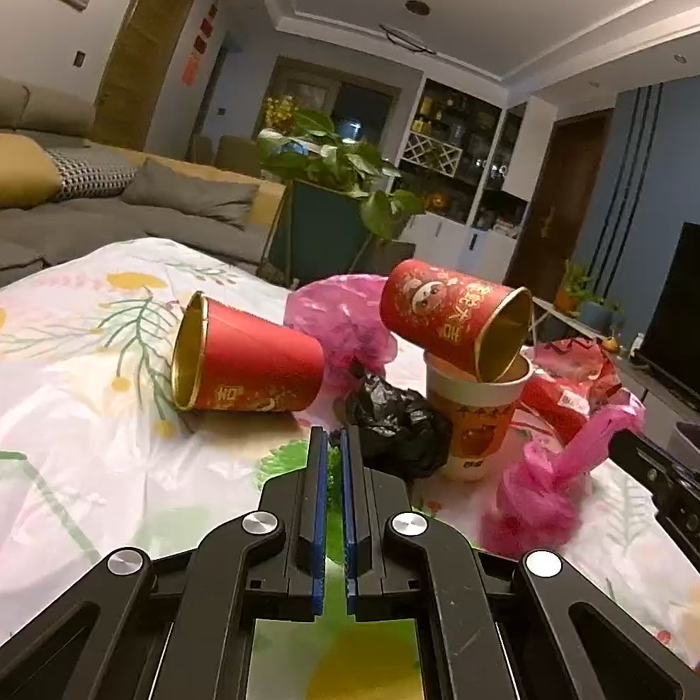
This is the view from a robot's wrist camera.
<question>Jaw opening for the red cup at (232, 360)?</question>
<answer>Probably around 5.7 cm.</answer>
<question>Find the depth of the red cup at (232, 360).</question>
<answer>It's 22.7 cm away.</answer>
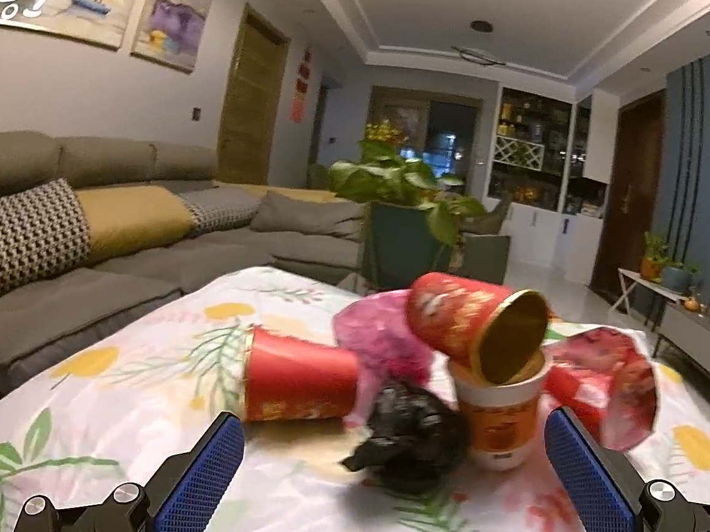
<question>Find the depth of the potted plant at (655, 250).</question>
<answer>It's 241.4 cm away.</answer>
